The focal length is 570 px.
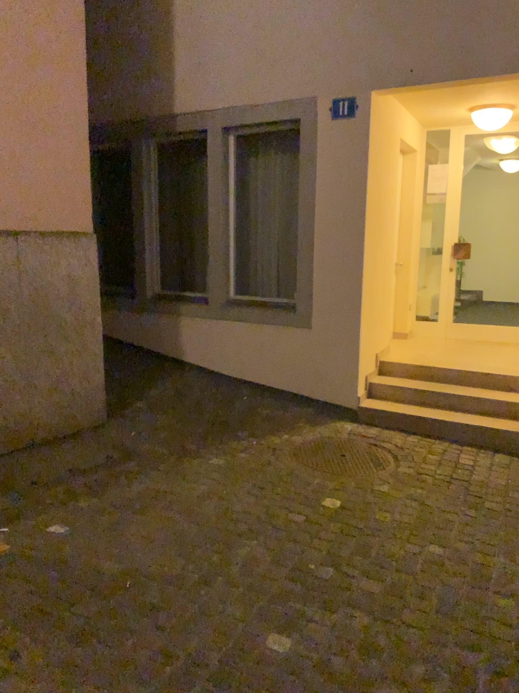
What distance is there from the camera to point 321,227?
4.76 m

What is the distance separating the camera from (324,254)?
15.7 feet

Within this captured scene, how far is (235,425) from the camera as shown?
172 inches

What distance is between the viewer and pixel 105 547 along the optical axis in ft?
8.40

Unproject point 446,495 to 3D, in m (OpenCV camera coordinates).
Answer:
(1.09, 0.91, 3.33)

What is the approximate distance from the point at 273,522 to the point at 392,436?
5.54 ft

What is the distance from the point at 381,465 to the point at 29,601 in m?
2.29

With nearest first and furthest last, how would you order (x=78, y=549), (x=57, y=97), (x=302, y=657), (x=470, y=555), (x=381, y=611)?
(x=302, y=657), (x=381, y=611), (x=78, y=549), (x=470, y=555), (x=57, y=97)

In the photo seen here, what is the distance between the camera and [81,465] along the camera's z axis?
350cm

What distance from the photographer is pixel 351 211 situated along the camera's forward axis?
15.1 ft

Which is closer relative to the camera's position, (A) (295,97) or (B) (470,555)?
(B) (470,555)

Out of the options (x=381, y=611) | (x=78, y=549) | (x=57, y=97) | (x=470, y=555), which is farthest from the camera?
(x=57, y=97)

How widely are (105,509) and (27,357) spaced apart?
134 centimetres

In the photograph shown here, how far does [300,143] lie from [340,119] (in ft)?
1.38

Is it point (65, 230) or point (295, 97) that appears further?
point (295, 97)

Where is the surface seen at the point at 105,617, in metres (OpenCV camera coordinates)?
(-0.56, 1.02, 2.10)

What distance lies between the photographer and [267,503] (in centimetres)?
311

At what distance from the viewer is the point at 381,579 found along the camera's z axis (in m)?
2.46

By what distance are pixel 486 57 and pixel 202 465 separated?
3.41 metres

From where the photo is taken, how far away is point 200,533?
9.00 ft

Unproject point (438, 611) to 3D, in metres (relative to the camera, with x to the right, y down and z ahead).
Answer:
(0.71, 1.08, 2.28)

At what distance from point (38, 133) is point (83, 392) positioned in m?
1.80
